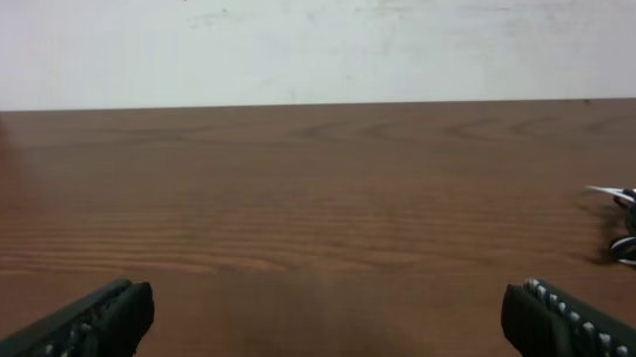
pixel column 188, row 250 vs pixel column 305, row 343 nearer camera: Pixel column 305, row 343.
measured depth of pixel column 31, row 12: 548mm.
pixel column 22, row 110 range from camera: 630mm.
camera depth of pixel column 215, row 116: 581mm.
